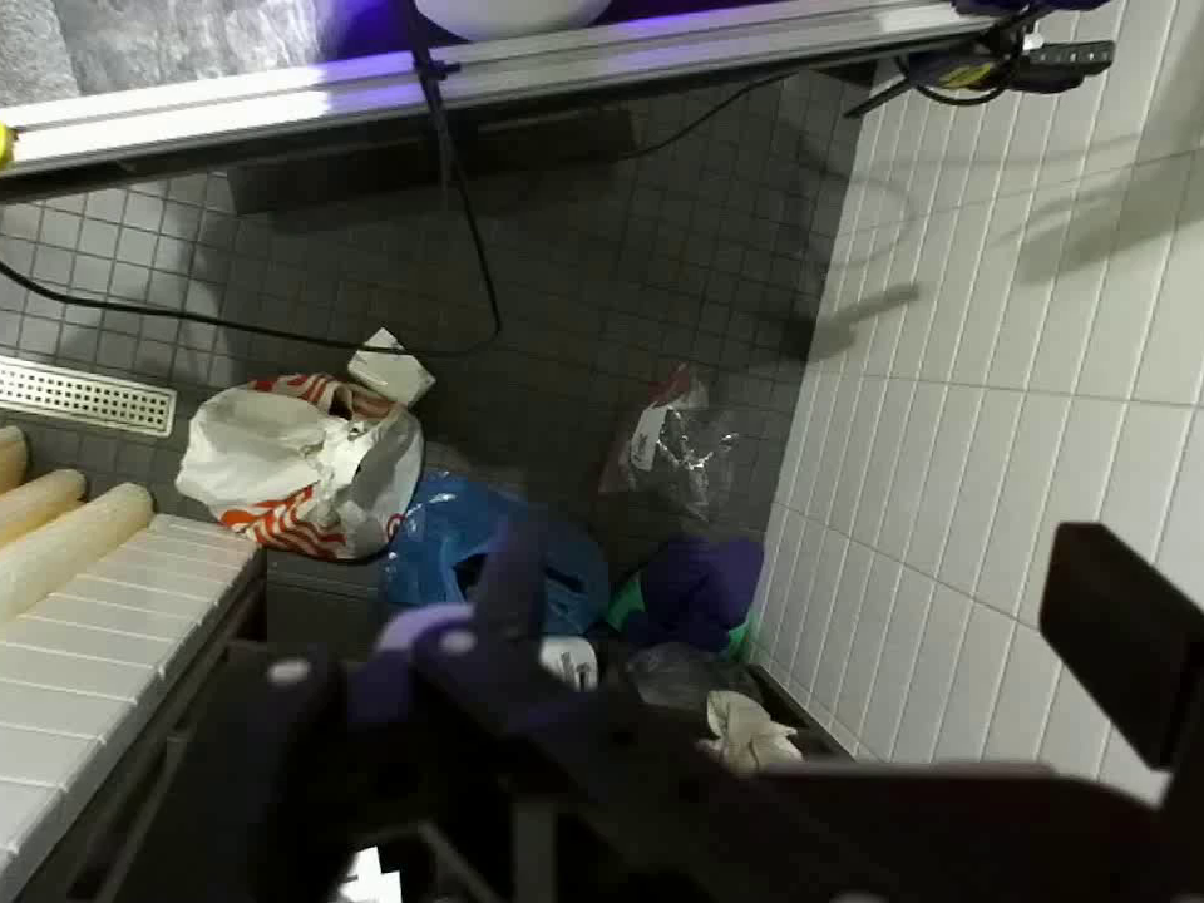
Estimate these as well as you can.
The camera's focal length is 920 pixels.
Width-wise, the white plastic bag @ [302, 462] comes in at 1 ft.
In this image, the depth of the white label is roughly 5 ft.
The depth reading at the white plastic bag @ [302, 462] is 4 ft.
